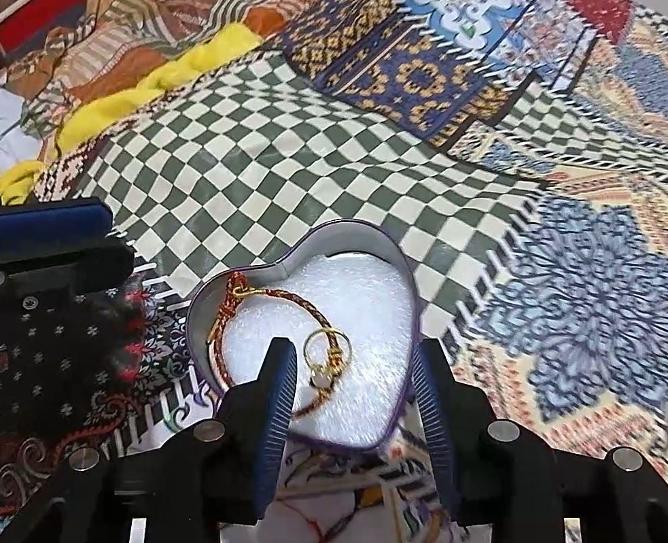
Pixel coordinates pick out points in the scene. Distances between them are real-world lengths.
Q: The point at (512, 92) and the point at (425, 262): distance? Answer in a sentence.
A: The distance from the point at (512, 92) to the point at (425, 262) is 22.4cm.
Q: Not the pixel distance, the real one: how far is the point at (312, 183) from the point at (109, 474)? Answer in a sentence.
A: The straight-line distance between the point at (312, 183) and the point at (109, 474) is 18.9cm.
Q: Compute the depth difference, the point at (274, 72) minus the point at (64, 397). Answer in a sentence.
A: Compared with the point at (64, 397), the point at (274, 72) is farther from the lens by 13.0cm.
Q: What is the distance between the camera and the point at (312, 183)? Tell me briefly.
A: The depth of the point at (312, 183) is 23.2cm.
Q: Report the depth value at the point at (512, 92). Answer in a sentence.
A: The camera's distance to the point at (512, 92) comes out to 32.3cm.
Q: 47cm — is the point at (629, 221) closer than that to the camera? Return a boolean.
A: true
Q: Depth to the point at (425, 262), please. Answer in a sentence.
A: In camera coordinates, the point at (425, 262) has a depth of 20.4cm.
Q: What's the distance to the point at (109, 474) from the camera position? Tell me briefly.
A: The depth of the point at (109, 474) is 7.0cm.
